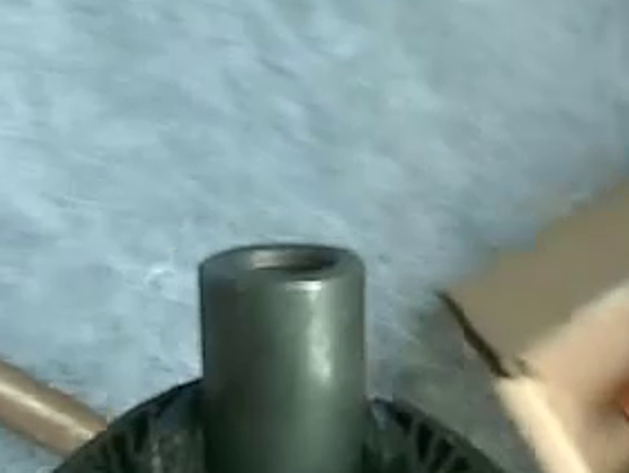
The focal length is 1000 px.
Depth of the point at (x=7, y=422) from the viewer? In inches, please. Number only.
7
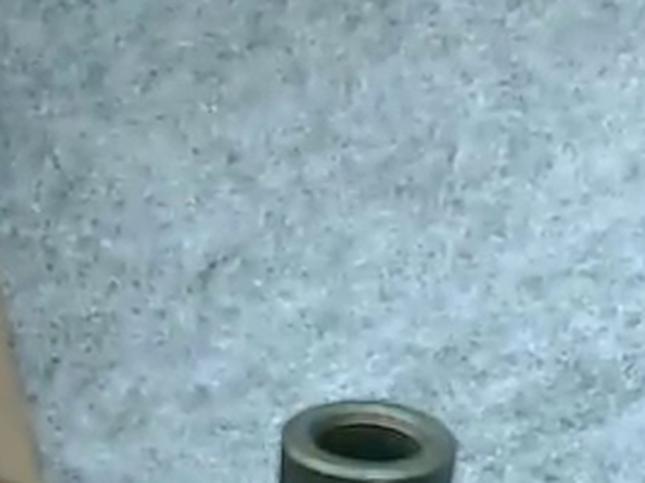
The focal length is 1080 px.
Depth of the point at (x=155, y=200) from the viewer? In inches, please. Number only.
9
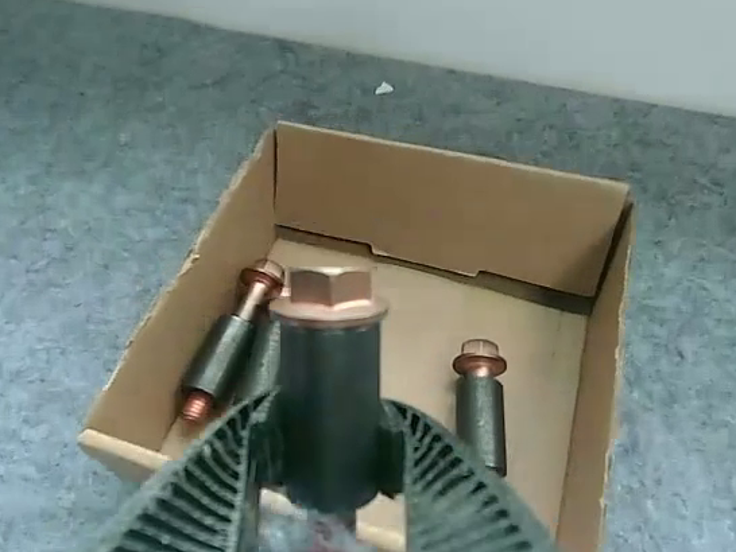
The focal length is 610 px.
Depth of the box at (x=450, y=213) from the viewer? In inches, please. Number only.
10
